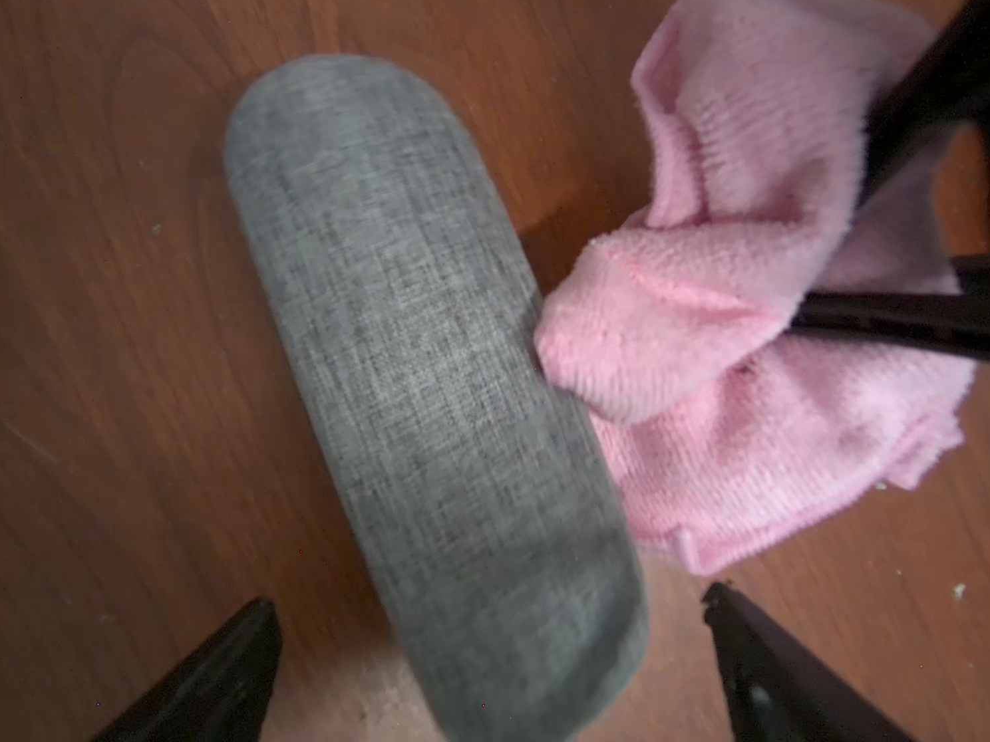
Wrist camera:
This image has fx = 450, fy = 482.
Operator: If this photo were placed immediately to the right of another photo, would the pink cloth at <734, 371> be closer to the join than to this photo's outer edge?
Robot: no
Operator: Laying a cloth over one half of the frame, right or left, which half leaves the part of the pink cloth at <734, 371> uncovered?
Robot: left
